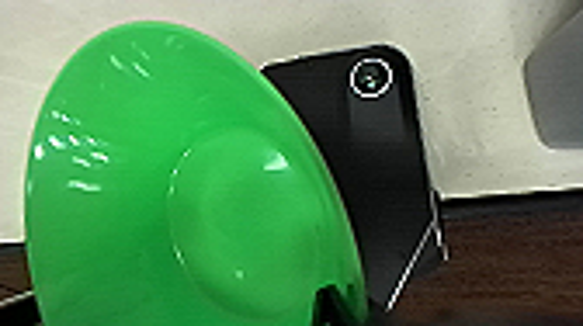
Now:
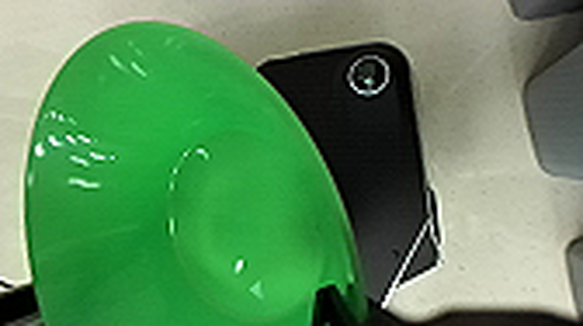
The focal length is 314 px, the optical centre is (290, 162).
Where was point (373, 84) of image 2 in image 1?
[375, 88]
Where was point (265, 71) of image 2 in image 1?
[269, 73]
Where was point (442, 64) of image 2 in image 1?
[444, 66]
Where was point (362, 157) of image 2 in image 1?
[365, 160]
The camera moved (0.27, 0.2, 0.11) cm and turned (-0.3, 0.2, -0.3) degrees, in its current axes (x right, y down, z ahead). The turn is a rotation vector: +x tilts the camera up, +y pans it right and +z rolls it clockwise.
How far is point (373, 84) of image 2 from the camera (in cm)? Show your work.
In image 1: (375, 88)
Lens distortion: small
With the camera's turn undone = (375, 88) rotated by (0.3, -0.2, 0.3) degrees = (374, 87)
Disparity in y = 87 - 84 = 3 px, too small to triangulate
Depth by eye ≈ 42.2 cm
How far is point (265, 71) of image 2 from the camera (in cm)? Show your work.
In image 1: (269, 73)
Lens distortion: small
With the camera's turn undone = (269, 73) rotated by (0.3, -0.2, 0.3) degrees = (268, 71)
Disparity in x = 268 - 265 = 3 px, too small to triangulate
Depth by eye ≈ 48.8 cm
